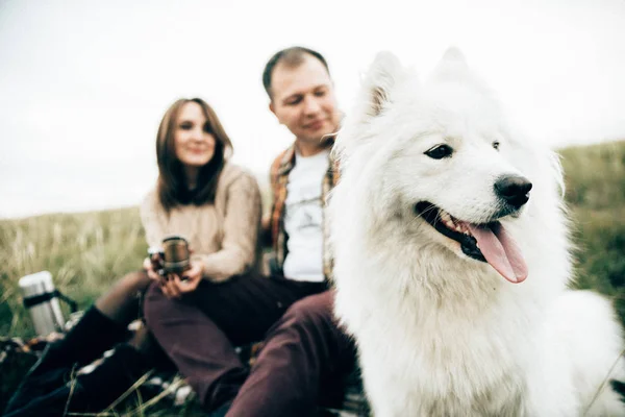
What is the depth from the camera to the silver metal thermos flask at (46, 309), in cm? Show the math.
Opposite edges: (32, 273), (49, 334)
Real span across the view: about 18.2 cm
Span in the image = sqrt((49 - 32)^2 + (334 - 273)^2) = 63 px
Focal length: about 490 px
Depth = focal length * real span / span in the image = 490 * 18.2 / 63 = 141.6 cm
